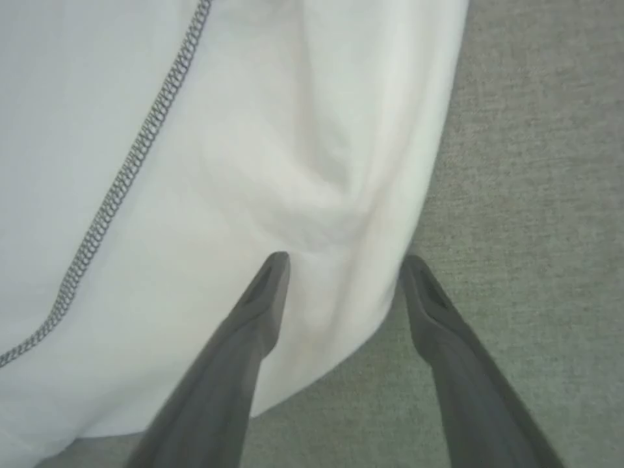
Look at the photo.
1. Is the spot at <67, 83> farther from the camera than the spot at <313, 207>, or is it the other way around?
The spot at <67, 83>.
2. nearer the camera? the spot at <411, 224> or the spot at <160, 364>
The spot at <411, 224>.
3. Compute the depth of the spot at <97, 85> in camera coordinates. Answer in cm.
12.8 centimetres.
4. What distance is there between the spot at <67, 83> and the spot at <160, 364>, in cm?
11.7 centimetres.
